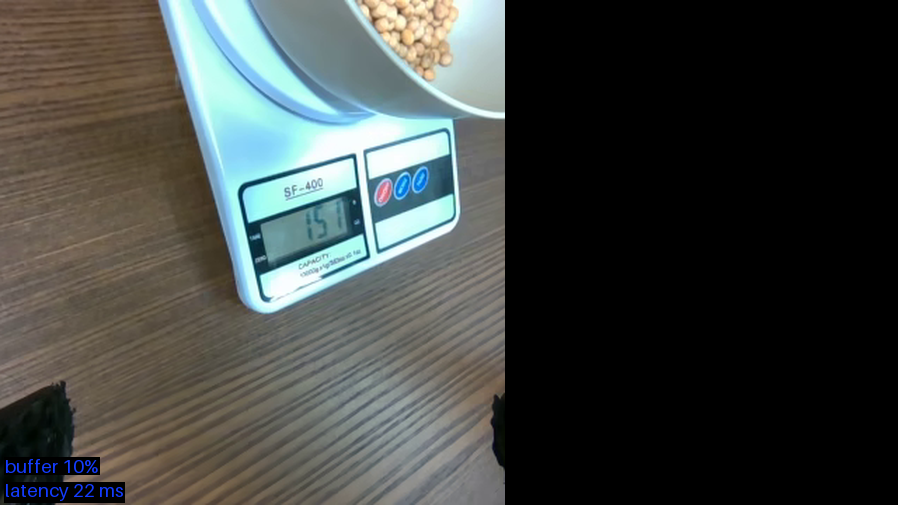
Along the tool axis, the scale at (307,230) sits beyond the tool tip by 126mm.
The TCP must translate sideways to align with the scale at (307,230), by 7mm to the right.
